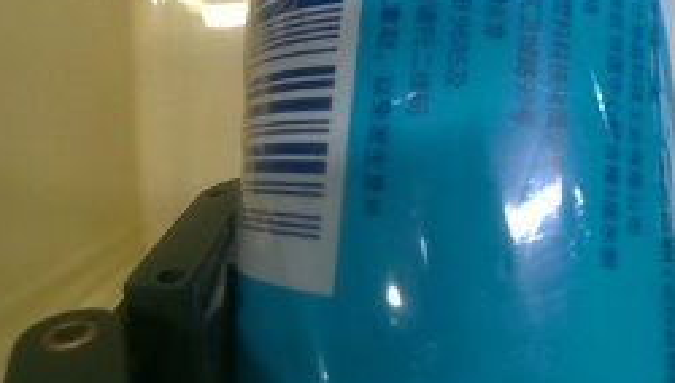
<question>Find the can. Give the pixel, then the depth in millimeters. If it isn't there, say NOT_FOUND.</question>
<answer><460, 190>, 61 mm</answer>
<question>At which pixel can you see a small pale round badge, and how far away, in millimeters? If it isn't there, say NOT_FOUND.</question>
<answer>NOT_FOUND</answer>
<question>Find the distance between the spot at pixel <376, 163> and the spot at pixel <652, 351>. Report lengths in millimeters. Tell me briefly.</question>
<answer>It comes to 37 mm.</answer>
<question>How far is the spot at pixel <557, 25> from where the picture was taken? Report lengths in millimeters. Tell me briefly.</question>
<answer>Estimated at 61 mm.</answer>
